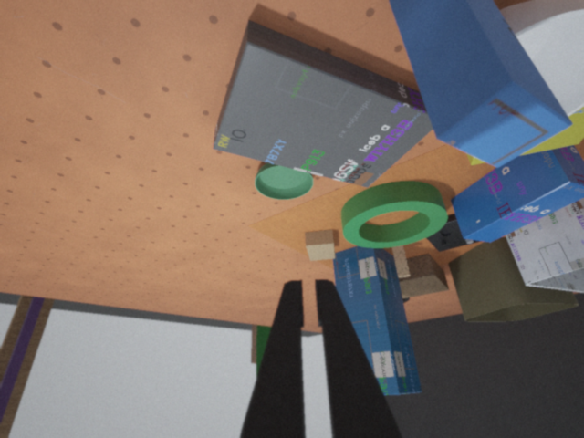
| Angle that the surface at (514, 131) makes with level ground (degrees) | 0 deg |
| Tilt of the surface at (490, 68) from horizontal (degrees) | 90 deg |
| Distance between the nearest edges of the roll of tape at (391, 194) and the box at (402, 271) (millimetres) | 41 millimetres |
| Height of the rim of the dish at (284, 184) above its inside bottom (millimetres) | 10 millimetres |
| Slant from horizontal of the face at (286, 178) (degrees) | 0 deg |
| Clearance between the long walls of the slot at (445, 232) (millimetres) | 10 millimetres |
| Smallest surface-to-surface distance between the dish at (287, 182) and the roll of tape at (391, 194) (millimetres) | 58 millimetres |
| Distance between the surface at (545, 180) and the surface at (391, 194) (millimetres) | 118 millimetres |
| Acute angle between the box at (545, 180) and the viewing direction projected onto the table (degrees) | 20 deg |
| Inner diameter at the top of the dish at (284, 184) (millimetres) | 51 millimetres |
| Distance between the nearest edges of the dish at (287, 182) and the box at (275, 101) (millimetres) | 5 millimetres |
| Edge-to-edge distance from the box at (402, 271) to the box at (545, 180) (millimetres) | 105 millimetres |
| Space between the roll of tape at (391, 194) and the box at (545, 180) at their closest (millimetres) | 9 millimetres |
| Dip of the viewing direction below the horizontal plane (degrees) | 29 deg |
